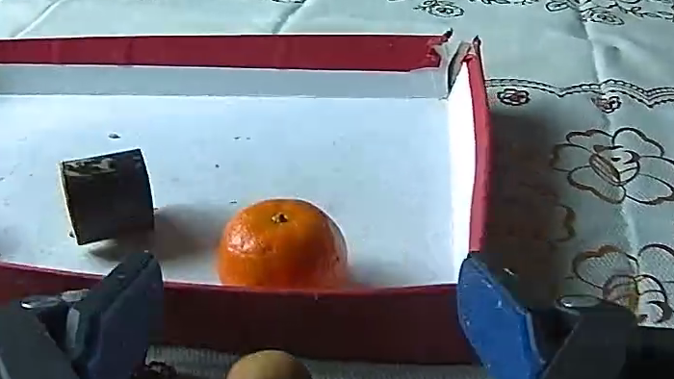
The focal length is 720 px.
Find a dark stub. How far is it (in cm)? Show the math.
Location: (107, 196)
Edge pixels: (100, 155), (116, 239)
Span in the image = sqrt((116 - 100)^2 + (239 - 155)^2) = 86 px
True span ≈ 3.4 cm
Depth = focal length * true span / span in the image = 720 * 3.4 / 86 = 28.5 cm
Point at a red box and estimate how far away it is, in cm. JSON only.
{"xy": [319, 310], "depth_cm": 20.6}
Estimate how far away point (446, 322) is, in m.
0.206
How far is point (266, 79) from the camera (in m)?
0.382
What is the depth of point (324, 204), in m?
0.300
